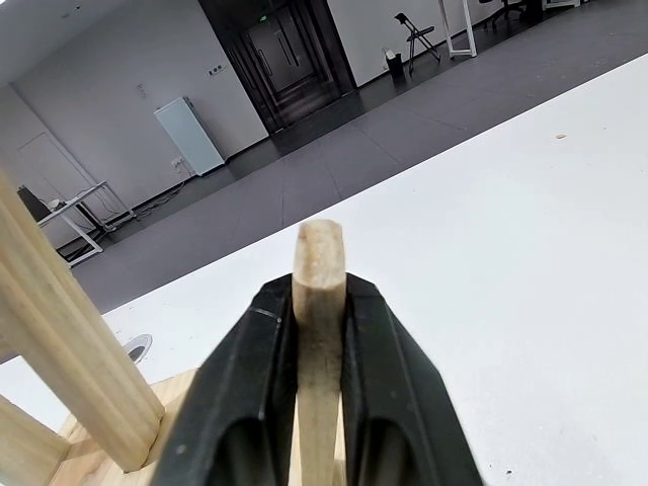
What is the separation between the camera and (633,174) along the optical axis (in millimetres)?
224

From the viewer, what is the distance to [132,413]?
17.3 centimetres

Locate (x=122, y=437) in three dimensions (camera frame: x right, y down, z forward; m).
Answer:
(-0.110, 0.098, 0.169)

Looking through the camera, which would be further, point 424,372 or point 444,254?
point 444,254

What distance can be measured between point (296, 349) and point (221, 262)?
36.5 centimetres

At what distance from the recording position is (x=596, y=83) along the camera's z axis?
0.339m

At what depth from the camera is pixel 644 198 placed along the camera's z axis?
20.5 cm

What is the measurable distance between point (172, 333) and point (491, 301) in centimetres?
31.1

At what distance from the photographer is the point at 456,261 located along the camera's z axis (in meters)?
0.237

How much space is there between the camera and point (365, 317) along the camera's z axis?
68 millimetres

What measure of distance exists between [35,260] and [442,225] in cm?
27.7

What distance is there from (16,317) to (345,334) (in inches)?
5.89

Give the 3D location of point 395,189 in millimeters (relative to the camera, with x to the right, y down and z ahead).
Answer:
(86, -84, 362)

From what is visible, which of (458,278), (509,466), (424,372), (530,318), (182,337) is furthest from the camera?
(182,337)

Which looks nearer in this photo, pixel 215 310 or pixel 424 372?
pixel 424 372

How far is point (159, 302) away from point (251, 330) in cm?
39.8

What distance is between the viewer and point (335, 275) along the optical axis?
0.238ft

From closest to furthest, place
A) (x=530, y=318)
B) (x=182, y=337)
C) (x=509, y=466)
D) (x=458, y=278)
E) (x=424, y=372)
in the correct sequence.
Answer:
(x=424, y=372), (x=509, y=466), (x=530, y=318), (x=458, y=278), (x=182, y=337)

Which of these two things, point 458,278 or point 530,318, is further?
point 458,278

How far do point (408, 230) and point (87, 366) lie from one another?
0.843 feet

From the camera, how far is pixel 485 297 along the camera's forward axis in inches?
8.00

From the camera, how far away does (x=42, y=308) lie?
13.8 centimetres

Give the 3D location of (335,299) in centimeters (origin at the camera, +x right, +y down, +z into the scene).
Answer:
(0.3, 0.9, 7.2)
